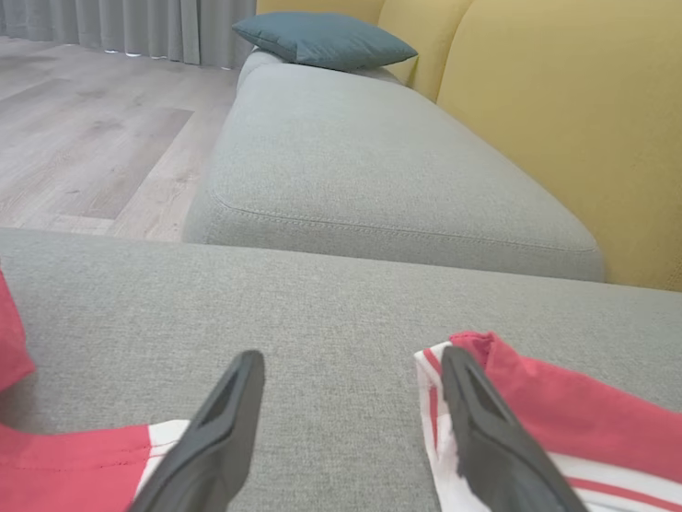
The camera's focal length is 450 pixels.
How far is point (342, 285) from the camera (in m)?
0.33
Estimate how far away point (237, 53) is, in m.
3.15
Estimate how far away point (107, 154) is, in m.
1.45
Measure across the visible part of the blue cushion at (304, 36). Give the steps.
Physical span ≈ 63.6 cm
Endpoints: (235, 25), (415, 54)
Span in the image = sqrt((415 - 235)^2 + (54 - 25)^2) = 182 px
